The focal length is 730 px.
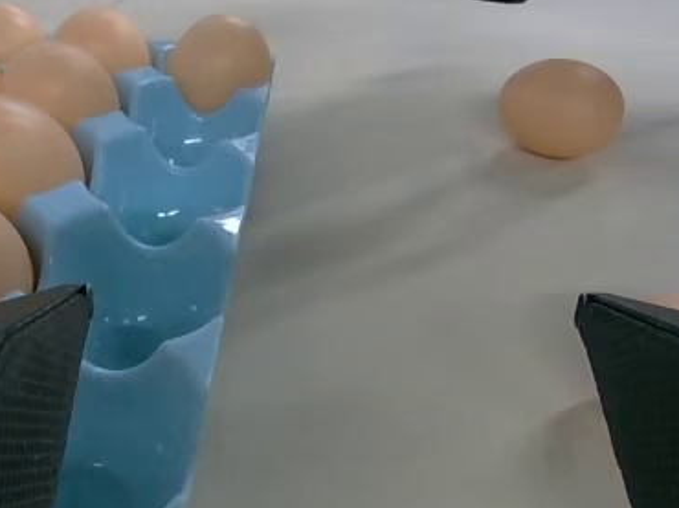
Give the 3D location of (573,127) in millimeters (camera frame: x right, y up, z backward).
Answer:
(95, 52, -306)

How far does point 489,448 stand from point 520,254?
9.6 centimetres

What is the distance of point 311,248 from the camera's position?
0.262 meters

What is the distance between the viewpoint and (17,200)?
7.38 inches

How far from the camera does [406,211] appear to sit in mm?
285

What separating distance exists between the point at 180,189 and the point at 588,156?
19.3cm

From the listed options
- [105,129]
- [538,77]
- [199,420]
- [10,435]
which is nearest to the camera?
[10,435]

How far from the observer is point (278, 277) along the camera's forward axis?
0.249m

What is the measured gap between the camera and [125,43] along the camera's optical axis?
27.7 centimetres

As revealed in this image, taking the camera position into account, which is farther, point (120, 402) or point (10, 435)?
point (120, 402)

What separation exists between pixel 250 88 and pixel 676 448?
0.725 feet

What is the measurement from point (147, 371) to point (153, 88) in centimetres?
14.1

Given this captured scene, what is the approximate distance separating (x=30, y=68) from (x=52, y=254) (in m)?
0.081

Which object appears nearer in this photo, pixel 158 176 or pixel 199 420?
pixel 199 420

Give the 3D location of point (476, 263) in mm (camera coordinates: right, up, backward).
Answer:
(48, -3, -263)

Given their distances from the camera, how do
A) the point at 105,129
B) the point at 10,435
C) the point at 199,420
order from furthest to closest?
the point at 105,129 → the point at 199,420 → the point at 10,435

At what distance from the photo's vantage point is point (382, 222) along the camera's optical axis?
0.277m

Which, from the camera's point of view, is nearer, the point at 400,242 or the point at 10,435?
the point at 10,435

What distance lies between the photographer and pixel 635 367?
0.297 feet

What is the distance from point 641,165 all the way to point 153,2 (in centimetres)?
30.4

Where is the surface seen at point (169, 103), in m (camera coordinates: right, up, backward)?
(-0.063, 0.056, -0.265)

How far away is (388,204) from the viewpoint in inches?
11.29

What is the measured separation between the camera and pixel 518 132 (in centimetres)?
31.7
